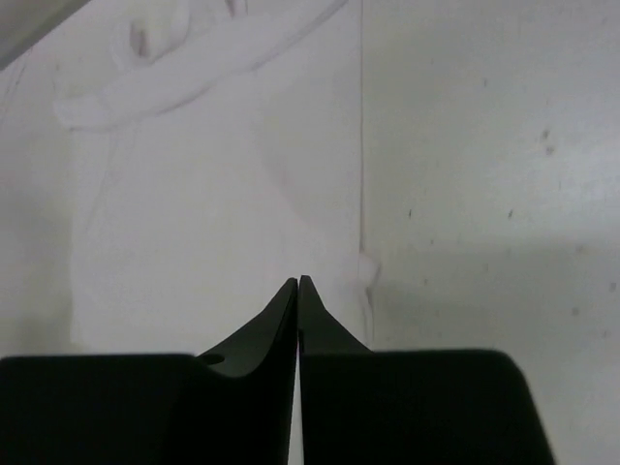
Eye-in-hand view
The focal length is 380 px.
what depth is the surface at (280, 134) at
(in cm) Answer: About 27.0 cm.
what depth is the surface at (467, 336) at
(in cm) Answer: About 20.7 cm.
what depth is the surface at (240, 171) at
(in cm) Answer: About 28.9 cm.
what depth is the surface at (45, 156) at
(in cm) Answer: About 44.8 cm.
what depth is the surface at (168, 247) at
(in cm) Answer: About 33.4 cm.
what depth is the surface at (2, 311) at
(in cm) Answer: About 51.8 cm.
